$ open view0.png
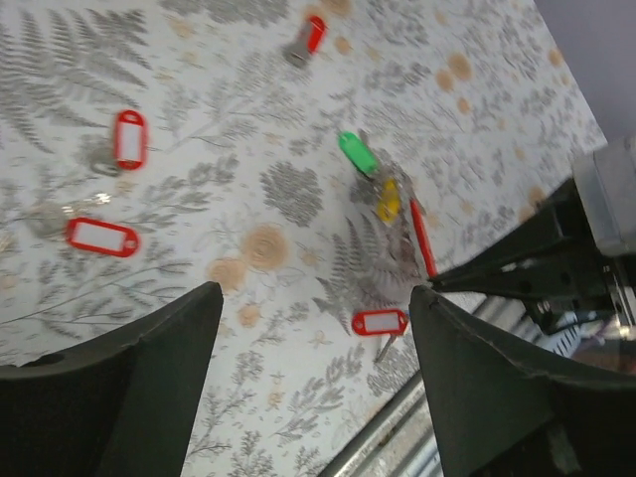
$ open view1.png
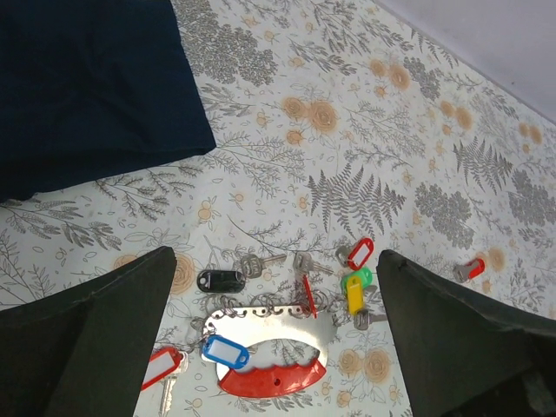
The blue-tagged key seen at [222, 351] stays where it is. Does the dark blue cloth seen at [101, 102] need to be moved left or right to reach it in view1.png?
right
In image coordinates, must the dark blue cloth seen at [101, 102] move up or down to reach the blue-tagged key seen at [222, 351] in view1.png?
down
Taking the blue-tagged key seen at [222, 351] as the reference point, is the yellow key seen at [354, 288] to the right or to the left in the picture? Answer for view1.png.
right
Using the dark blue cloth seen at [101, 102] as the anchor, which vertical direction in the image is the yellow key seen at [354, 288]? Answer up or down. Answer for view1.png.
down
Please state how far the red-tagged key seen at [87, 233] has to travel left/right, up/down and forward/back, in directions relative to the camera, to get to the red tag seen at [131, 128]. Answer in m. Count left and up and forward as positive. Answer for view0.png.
(-0.018, +0.082, +0.026)
